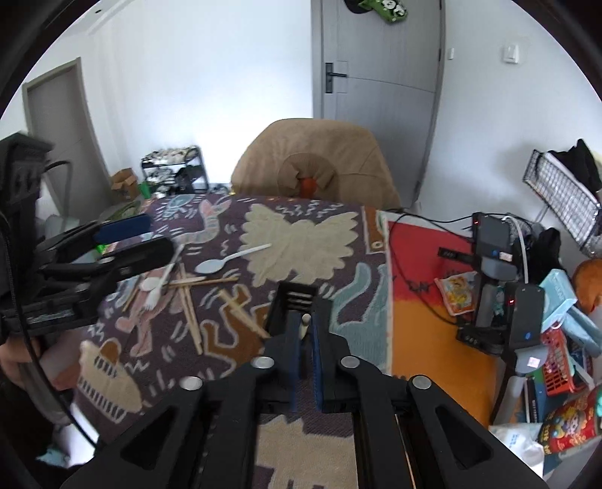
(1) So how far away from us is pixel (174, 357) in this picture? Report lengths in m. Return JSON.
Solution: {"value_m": 0.300}
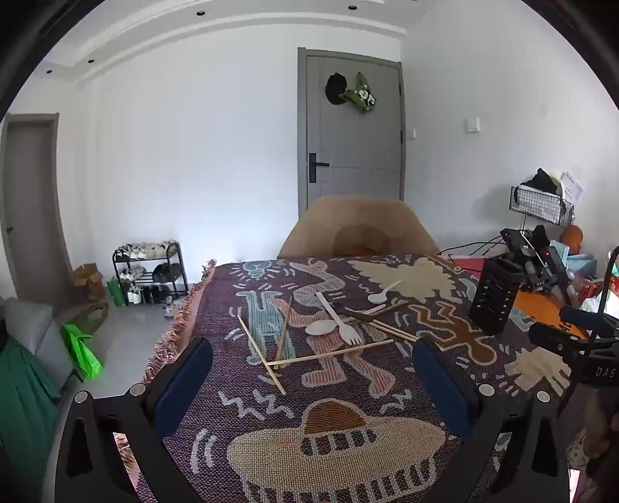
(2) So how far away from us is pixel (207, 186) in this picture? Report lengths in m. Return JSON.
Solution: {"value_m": 1.650}
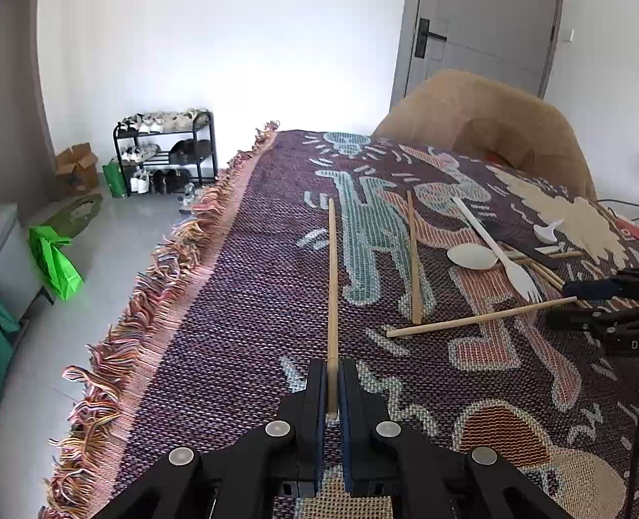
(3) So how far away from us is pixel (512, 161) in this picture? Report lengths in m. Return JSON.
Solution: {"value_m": 0.628}
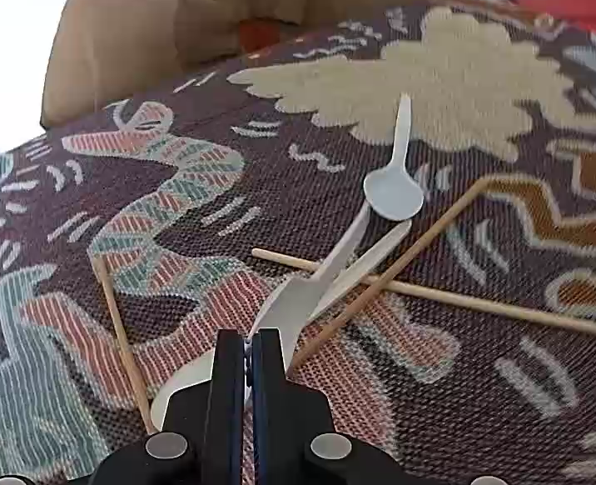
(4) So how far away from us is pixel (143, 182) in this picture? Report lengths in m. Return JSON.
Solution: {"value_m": 0.342}
